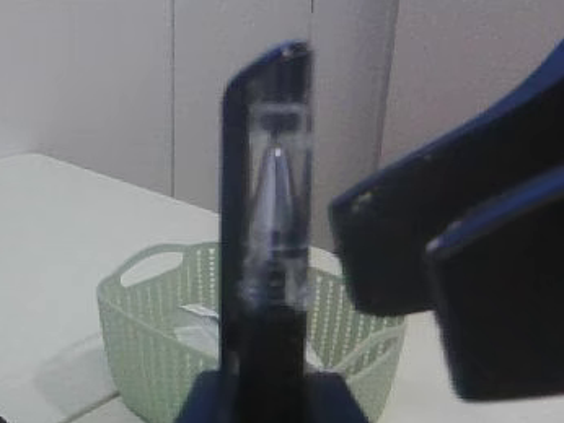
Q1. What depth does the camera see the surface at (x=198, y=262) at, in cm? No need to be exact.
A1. ~67 cm.

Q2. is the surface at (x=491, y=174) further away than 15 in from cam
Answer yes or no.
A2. No.

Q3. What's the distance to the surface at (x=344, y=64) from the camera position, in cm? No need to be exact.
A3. ~187 cm.

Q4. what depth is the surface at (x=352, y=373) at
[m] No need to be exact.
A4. ~0.52 m.

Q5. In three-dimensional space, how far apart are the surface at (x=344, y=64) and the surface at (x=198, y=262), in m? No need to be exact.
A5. ~1.27 m.

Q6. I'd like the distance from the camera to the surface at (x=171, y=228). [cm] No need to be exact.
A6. ~95 cm.

